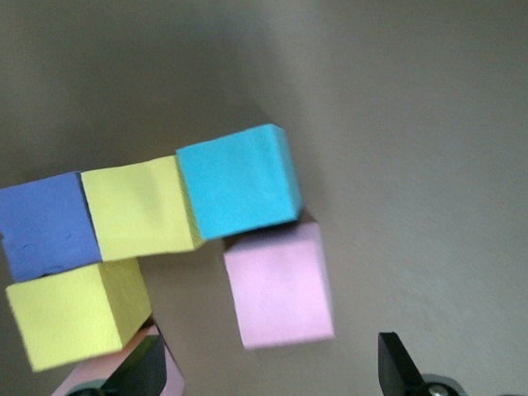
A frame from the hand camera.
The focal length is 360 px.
Q1. By how much should the gripper move forward to bring its tips level with the pink cube seen at (280, 283)?
A1. 61 mm

Q2. Where does the dark blue-purple cube seen at (46, 225) sit, left or right, with respect to the gripper?
A2. Left

Q3. If I want the jaws centered on the dark blue-purple cube seen at (46, 225) vertically in the wrist view, how far up or down do I go?
A3. 40 mm up

Q4. How far across, left or right, is the light blue cube seen at (240, 180) from the jaws?
A4. 21 mm to the left

Q5. How far back from the lens is the yellow cube seen at (142, 207)?
A5. 220 mm

